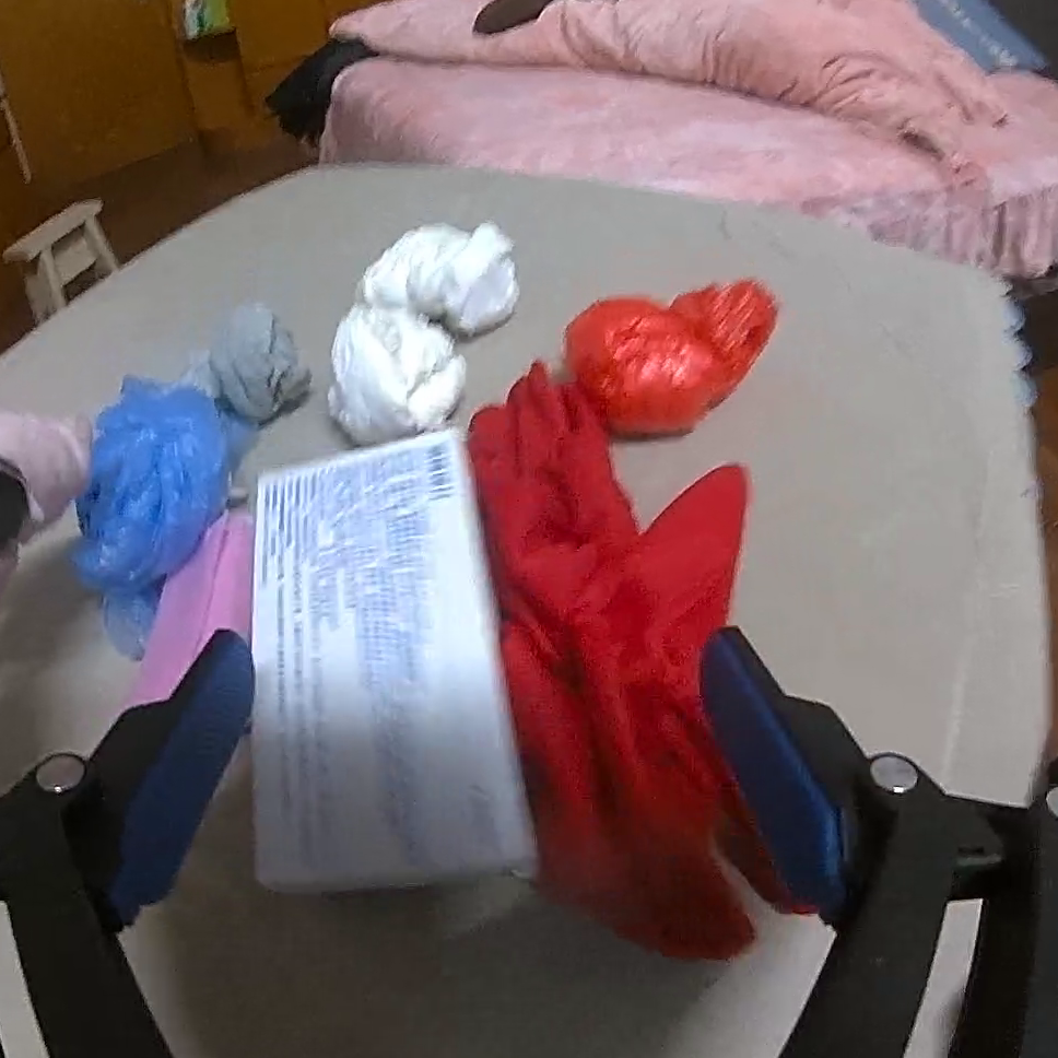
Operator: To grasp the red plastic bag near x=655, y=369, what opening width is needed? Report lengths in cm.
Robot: 4.5 cm.
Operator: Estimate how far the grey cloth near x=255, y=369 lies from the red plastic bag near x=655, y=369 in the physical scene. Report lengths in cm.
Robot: 15.0 cm.
